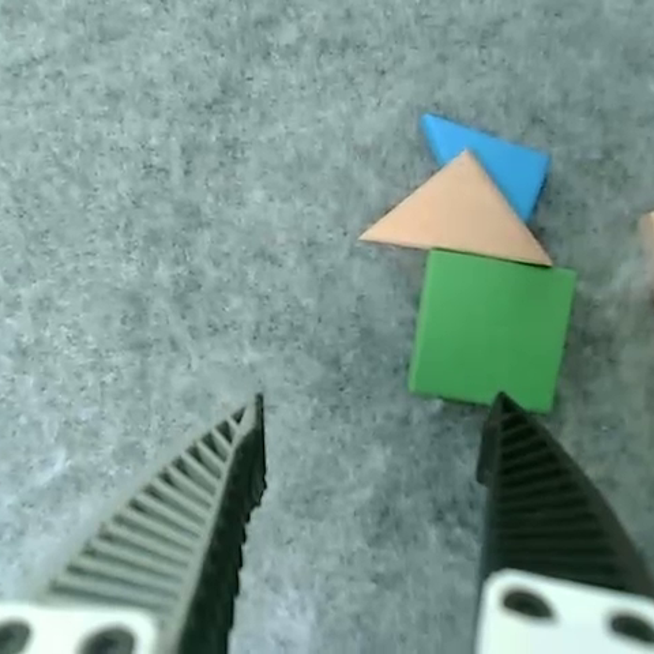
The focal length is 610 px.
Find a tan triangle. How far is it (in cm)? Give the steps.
Location: (457, 211)
Edges: (455, 249), (469, 151)
Apparent size = √((469 − 455)² + (249 − 151)²) = 99 px
Physical size ≈ 2.2 cm
Depth = focal length × physical size / apparent size = 610 × 2.2 / 99 = 13.6 cm
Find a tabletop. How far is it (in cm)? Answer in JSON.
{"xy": [104, 203], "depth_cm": 15.5}
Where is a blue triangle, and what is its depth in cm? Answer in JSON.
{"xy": [506, 157], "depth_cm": 14.2}
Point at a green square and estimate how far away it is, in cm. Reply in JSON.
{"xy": [495, 327], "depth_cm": 13.4}
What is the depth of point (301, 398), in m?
0.15
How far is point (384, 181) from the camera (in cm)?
15.0
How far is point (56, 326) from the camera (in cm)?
15.3
